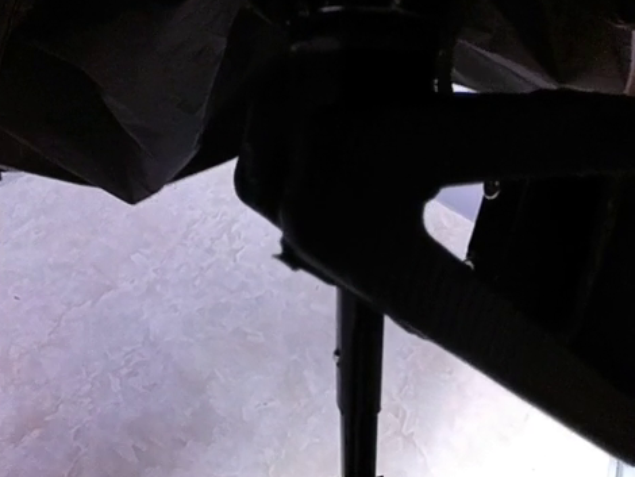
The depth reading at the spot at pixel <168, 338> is 38.0 centimetres.
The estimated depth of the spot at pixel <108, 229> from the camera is 46.2 centimetres.
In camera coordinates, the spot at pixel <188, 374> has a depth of 35.8 centimetres.
